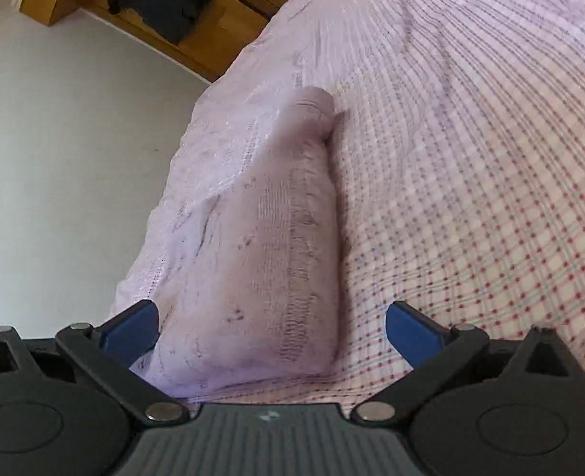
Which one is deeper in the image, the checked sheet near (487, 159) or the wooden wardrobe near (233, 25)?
The wooden wardrobe.

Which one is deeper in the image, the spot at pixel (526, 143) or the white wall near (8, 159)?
The white wall near (8, 159).

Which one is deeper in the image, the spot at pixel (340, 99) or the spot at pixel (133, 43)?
The spot at pixel (133, 43).

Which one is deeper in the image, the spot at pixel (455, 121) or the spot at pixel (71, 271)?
The spot at pixel (71, 271).

